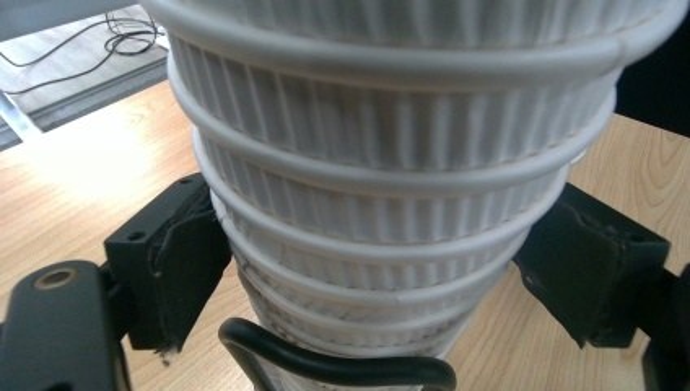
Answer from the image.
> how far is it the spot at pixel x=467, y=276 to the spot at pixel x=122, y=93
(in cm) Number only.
180.3
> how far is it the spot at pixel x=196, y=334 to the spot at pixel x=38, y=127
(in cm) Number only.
156.4
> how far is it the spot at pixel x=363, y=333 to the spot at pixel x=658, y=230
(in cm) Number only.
33.1
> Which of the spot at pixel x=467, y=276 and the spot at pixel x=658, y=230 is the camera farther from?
spot at pixel x=658, y=230
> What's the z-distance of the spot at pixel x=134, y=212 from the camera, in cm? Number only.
28.2
